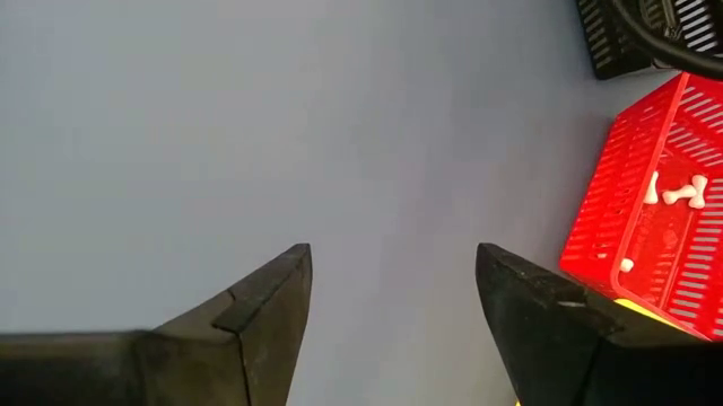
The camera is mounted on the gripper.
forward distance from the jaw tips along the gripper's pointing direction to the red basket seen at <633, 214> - 8.6 cm
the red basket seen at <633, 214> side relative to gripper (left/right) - right
